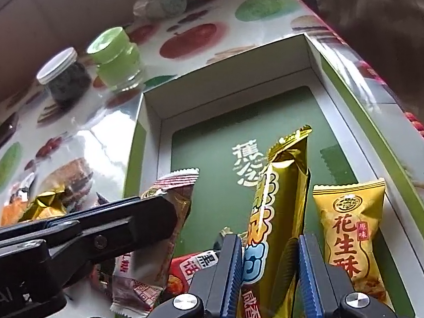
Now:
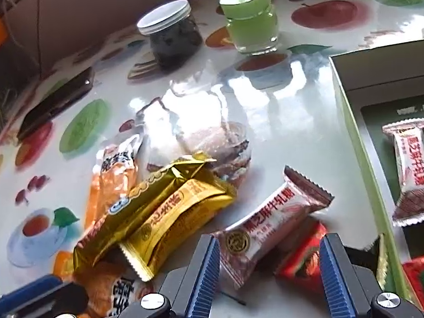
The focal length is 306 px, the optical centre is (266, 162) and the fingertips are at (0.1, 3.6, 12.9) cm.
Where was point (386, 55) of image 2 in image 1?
[194, 81]
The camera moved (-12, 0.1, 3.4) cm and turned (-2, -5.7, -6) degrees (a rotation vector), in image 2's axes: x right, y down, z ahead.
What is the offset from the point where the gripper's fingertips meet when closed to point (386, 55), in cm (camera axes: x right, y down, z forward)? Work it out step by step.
Match in image 1: (194, 81)
Lens distortion: too large to triangulate
Estimated depth ≈ 21.1 cm
Right of the camera ≈ 9.1 cm
Down from the camera ≈ -8.1 cm
Offset = (right, down, depth) - fingertips = (9.1, -8.1, 21.1) - (0.1, 3.6, 12.9) = (9.0, -11.7, 8.2) cm
If I closed now, would that point be between the fingertips? no
